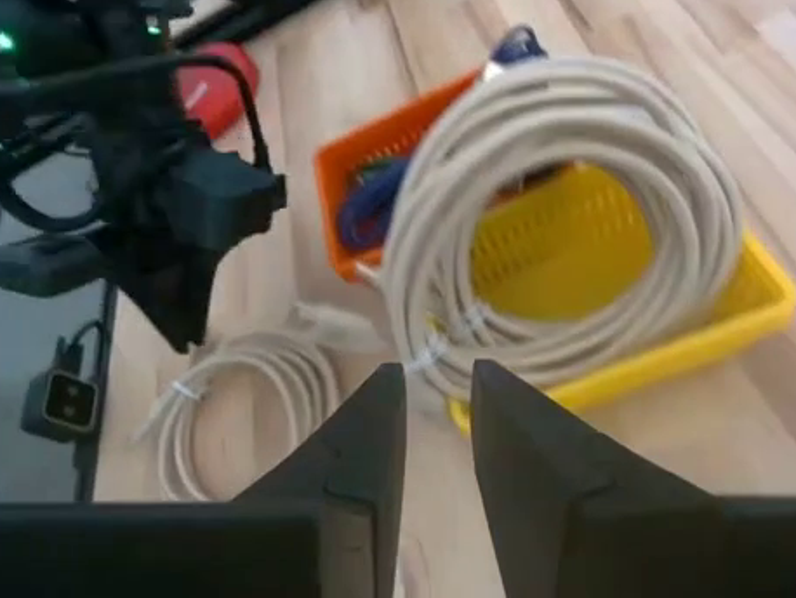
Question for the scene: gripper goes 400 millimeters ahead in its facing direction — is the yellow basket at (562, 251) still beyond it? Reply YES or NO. NO.
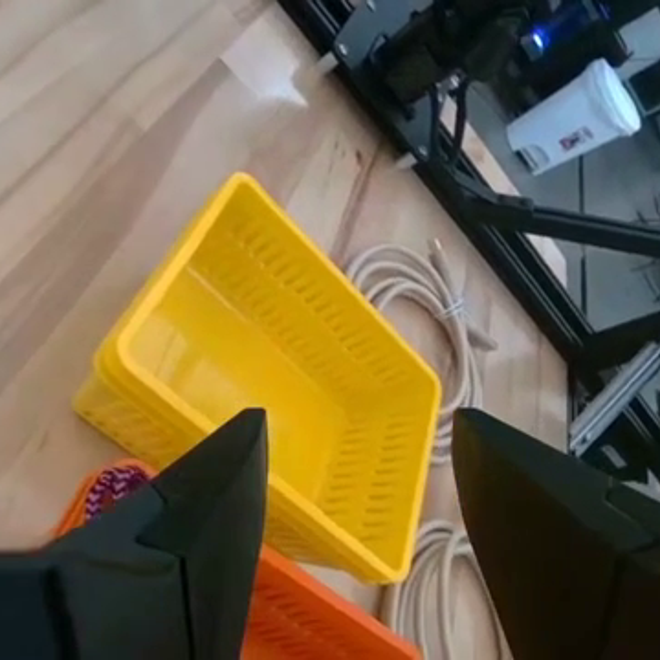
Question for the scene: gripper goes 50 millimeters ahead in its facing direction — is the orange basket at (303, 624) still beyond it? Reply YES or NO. YES.
